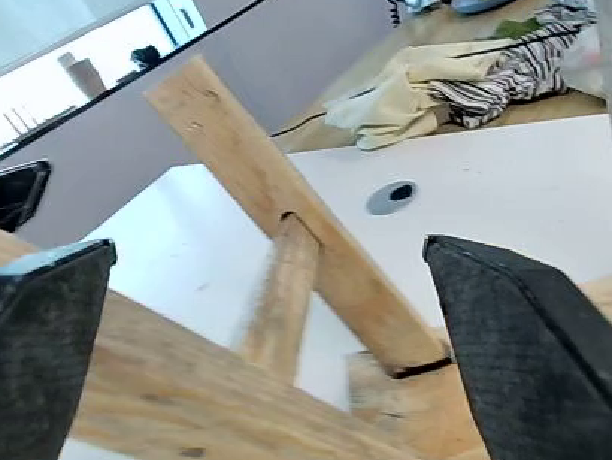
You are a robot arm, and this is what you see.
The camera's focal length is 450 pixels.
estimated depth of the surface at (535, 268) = 8 centimeters
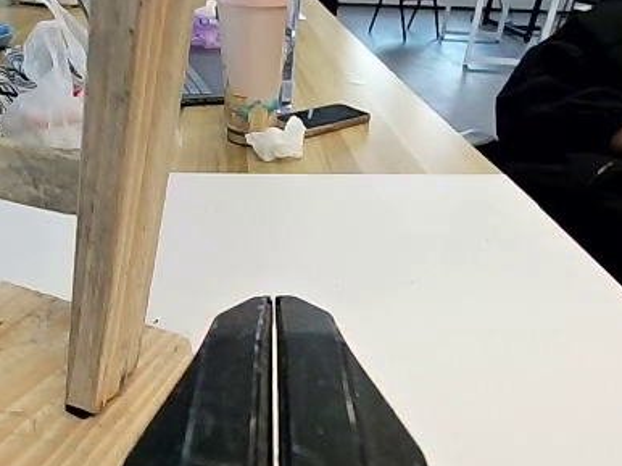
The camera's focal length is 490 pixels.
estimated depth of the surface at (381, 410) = 6 centimeters
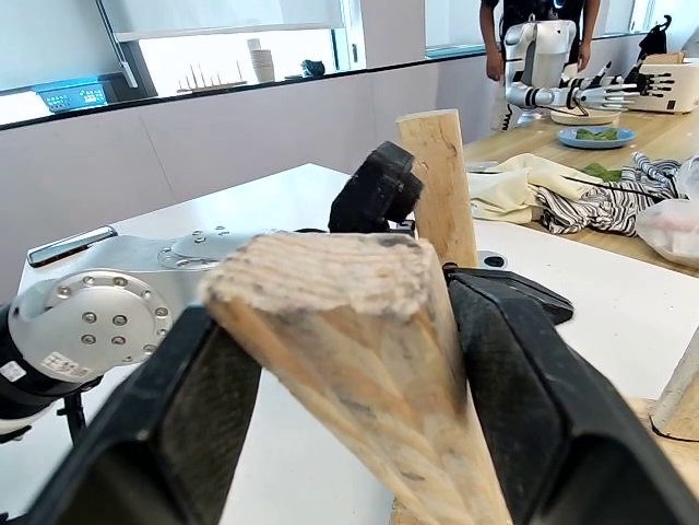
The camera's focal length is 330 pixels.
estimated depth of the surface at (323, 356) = 7 centimeters
